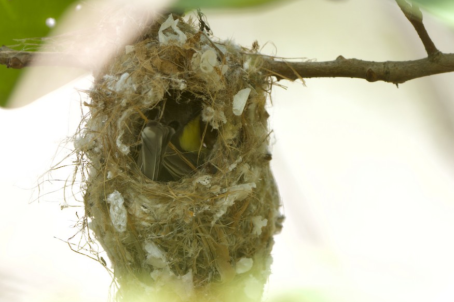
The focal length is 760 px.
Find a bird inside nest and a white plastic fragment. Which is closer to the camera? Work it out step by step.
Bird inside nest: at (175, 139), depth ≈ 31.4 cm
White plastic fragment: at (117, 211), depth ≈ 25.3 cm
Comparison: 25.3 < 31.4
Closer: white plastic fragment
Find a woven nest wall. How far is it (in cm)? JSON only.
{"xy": [200, 202], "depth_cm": 25.1}
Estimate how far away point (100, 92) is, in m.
0.269
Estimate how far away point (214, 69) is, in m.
0.258
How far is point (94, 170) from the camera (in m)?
0.266
